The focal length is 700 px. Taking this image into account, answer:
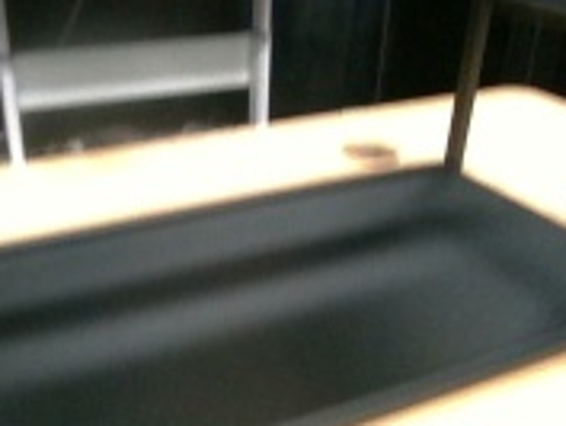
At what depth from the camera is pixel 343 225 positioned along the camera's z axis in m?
0.396

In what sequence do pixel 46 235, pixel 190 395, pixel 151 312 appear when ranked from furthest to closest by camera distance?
pixel 46 235
pixel 151 312
pixel 190 395

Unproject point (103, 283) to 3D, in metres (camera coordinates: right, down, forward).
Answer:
(-0.085, 0.033, 0.319)

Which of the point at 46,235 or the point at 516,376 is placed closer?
the point at 516,376

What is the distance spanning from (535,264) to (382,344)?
4.63 inches

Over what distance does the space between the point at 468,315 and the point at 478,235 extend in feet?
0.284

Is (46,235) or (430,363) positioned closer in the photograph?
(430,363)

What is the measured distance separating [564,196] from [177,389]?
312mm

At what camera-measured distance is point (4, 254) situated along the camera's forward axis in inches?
13.24

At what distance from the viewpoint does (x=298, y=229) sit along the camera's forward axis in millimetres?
387

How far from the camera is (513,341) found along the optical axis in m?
0.304

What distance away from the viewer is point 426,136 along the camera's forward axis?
1.866 ft

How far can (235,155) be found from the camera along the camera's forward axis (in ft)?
1.658

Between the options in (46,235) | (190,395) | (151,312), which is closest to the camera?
(190,395)

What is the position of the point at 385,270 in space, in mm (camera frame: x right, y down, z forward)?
(49, 29, 351)

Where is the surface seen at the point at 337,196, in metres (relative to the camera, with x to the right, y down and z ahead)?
(0.031, -0.009, 0.433)

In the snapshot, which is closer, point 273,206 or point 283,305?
point 283,305

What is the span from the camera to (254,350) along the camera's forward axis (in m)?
0.284

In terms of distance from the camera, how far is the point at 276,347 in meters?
0.287

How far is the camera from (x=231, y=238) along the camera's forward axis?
1.223 ft

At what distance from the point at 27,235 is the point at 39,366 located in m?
0.129

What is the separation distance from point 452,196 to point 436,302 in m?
0.132

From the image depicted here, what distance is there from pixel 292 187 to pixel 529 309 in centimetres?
16.0
